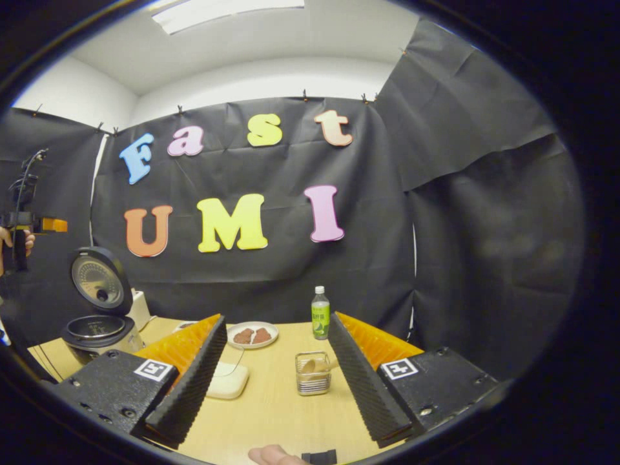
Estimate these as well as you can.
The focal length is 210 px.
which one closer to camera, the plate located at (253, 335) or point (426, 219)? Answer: The plate located at (253, 335).
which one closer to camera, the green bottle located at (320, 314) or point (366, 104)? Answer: The green bottle located at (320, 314).
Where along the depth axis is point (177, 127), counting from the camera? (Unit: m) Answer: ~0.928 m.
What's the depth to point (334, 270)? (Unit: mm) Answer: ~977 mm.
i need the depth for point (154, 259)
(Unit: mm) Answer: ~825 mm.
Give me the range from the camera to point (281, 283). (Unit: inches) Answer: ~37.6 in.
